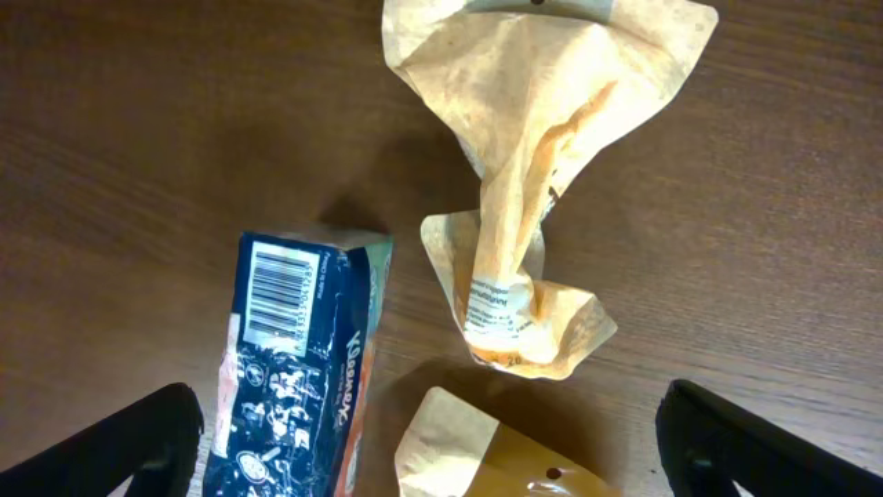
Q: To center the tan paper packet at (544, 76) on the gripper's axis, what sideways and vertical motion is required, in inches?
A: Move the gripper 1.7 inches right and 2.2 inches up.
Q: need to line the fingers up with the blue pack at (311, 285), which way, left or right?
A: Left, that's it.
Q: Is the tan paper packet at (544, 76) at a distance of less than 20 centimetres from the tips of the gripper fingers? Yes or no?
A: Yes
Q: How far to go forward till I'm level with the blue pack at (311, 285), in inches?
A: Around 3.6 inches forward.
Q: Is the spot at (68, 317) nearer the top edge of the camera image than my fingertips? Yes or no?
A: Yes.
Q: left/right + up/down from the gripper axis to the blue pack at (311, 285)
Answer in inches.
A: Aligning the claw with the blue pack at (311, 285) in gripper coordinates takes 2.2 inches left and 1.0 inches down.
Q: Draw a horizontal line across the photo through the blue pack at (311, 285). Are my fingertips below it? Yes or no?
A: Yes.
